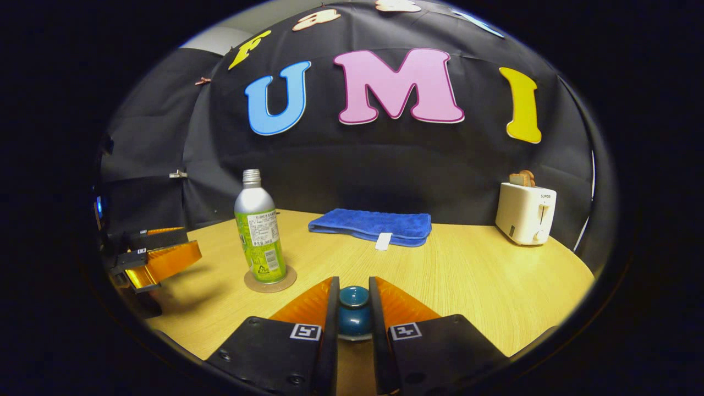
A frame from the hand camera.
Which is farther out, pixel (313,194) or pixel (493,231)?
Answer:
pixel (313,194)
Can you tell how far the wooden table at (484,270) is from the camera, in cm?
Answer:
24cm
